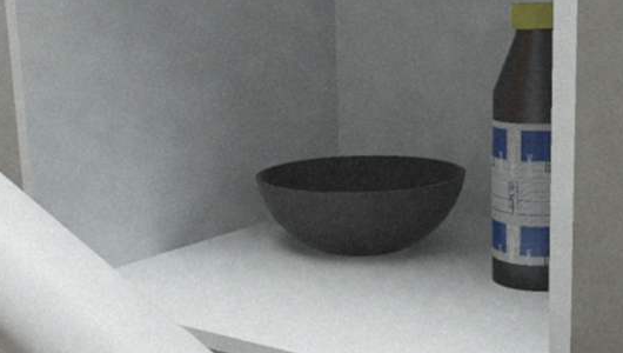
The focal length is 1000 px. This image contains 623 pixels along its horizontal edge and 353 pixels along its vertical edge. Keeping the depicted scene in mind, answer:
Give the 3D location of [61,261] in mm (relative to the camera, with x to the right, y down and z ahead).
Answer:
(-74, 25, 295)

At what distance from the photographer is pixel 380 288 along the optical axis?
567 millimetres

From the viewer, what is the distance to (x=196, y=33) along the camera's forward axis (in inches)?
26.35

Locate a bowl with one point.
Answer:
[362,212]

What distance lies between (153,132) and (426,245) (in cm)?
19.3

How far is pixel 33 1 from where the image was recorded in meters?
0.564

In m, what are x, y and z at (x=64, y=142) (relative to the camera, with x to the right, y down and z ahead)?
(-0.146, -0.020, 0.589)

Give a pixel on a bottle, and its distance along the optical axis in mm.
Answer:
(523,152), 540 mm

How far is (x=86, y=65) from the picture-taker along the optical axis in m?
0.598

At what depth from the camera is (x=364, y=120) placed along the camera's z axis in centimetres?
78.9

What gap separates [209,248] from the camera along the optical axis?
0.669 metres

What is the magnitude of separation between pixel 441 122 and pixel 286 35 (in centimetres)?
13.2

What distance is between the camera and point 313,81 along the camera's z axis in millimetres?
774

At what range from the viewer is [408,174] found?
709 millimetres
